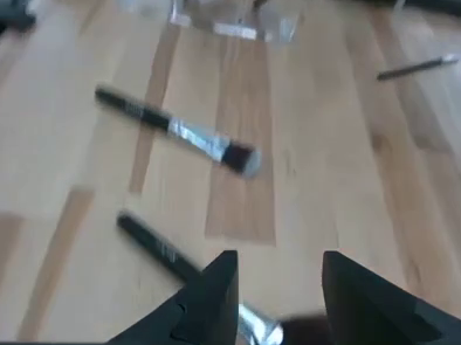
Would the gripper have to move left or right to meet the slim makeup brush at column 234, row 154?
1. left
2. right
1.
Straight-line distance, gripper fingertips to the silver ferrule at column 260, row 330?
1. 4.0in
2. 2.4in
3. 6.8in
1.
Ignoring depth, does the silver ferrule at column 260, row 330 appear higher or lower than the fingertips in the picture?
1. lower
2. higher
1.
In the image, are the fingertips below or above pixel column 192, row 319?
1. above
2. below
1.
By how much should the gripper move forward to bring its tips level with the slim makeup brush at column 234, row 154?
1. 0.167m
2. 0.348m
1.
